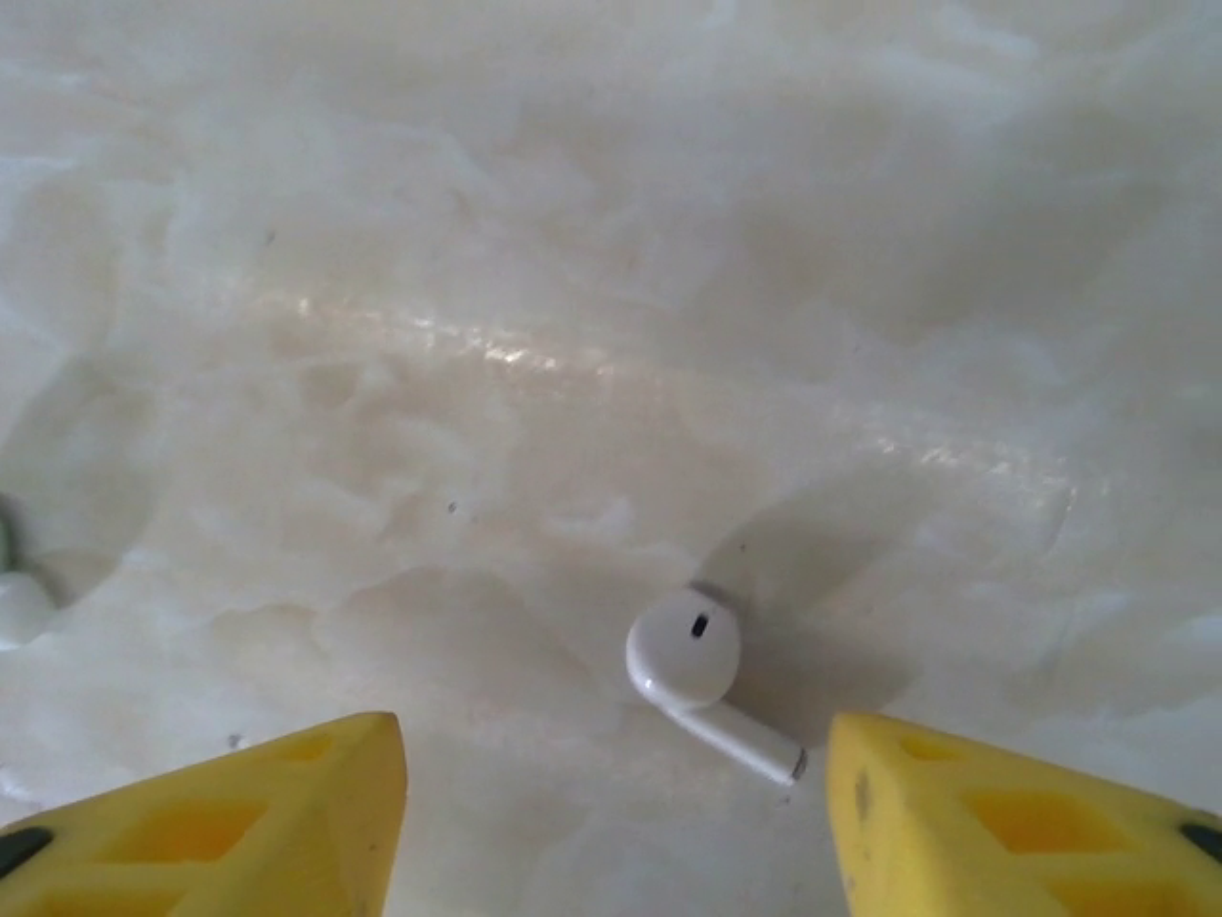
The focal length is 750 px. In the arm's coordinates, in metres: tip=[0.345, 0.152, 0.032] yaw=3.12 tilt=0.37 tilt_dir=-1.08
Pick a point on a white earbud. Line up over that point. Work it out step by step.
White earbud: pixel (692, 661)
Where the gripper would land: (641, 680)
Gap right in the image ≈ 0.008 m
Gap up in the image ≈ 0.003 m
Image right, in the arm's axes = (cos(yaw), sin(yaw)) = (cos(3.12), sin(3.12)) = (-1.000, 0.022)
Image up, in the arm's axes = (-sin(yaw), cos(yaw)) = (-0.022, -1.000)
Move = gap right · image right + gap up · image up = 0.008 · (-1.000, 0.022) + 0.003 · (-0.022, -1.000) = (-0.008, -0.003) m
New position = tip + move = (0.345, 0.152) + (-0.008, -0.003) = (0.337, 0.149) m
Distance to move = √((-0.008)² + (-0.003)²) = 0.009 m
Already lined up (within 0.02 m)? 0.009 < 0.02, so yes
